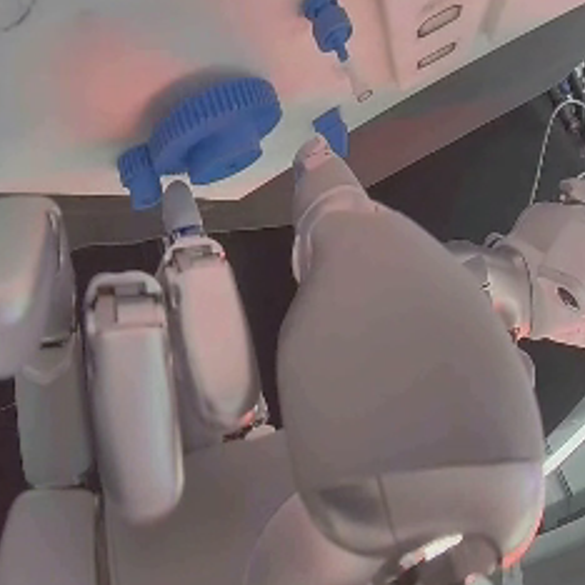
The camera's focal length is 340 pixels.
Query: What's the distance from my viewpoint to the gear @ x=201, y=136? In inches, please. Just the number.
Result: 4.9
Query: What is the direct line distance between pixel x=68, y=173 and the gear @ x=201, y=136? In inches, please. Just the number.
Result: 2.8
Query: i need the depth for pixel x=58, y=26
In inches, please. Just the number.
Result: 2.5
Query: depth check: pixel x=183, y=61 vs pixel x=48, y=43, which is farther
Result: pixel x=183, y=61
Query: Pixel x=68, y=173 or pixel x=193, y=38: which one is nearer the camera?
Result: pixel x=193, y=38
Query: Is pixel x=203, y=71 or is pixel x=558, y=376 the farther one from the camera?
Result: pixel x=558, y=376
